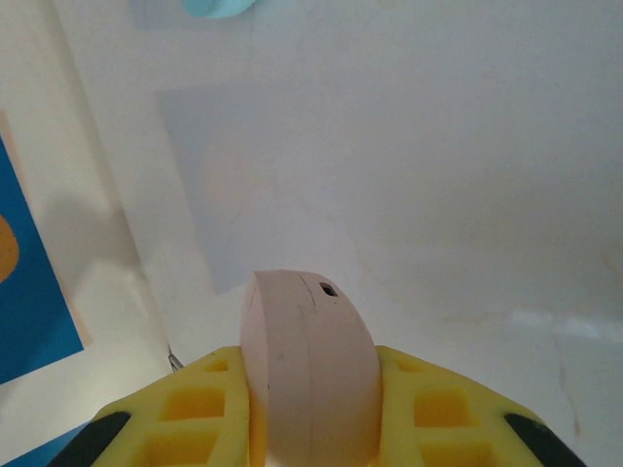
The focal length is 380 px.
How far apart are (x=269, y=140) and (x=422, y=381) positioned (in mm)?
141

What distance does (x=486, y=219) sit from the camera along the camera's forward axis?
0.104m

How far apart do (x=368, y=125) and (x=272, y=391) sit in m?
0.094

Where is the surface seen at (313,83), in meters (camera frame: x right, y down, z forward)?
(0.002, -0.058, 0.146)

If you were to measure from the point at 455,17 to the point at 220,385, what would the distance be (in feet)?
0.331

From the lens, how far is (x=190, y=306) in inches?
17.57

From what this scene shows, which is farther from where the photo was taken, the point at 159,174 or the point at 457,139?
the point at 159,174

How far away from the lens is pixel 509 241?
0.331ft

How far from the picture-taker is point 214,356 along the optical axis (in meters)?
0.083

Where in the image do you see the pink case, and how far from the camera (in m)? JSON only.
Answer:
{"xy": [307, 370], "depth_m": 0.069}

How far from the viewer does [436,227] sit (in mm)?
119

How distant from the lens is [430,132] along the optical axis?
4.36 inches

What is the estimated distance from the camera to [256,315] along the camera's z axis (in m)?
0.080

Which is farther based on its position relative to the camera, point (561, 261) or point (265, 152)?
point (265, 152)

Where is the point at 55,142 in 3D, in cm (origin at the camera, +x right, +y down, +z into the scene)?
(-42.3, -15.2, 63.2)

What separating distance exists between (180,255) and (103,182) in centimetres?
36.6

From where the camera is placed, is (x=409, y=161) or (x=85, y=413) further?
(x=85, y=413)

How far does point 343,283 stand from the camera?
171 millimetres
